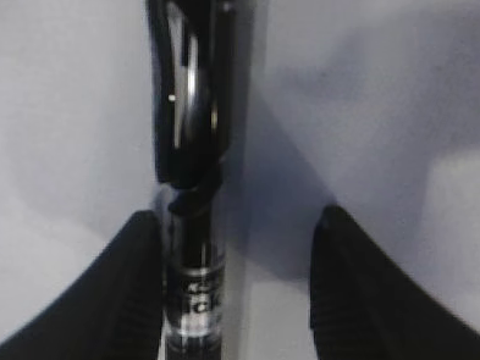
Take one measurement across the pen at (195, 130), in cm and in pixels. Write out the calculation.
Physical size: about 1.4 cm
Edge pixels: (154, 129), (229, 132)
Size in pixels = sqrt((229 - 154)^2 + (132 - 129)^2) = 75 px
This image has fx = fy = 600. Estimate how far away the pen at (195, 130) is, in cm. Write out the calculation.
Distance from the camera = focal length * physical size / size in pixels = 600 * 1.4 / 75 = 11.2 cm
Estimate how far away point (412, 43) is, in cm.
10.7
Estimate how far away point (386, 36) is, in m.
0.107
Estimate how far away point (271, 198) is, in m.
0.120
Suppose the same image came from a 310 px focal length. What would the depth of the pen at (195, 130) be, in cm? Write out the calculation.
Distance from the camera = focal length * physical size / size in pixels = 310 * 1.4 / 75 = 5.8 cm
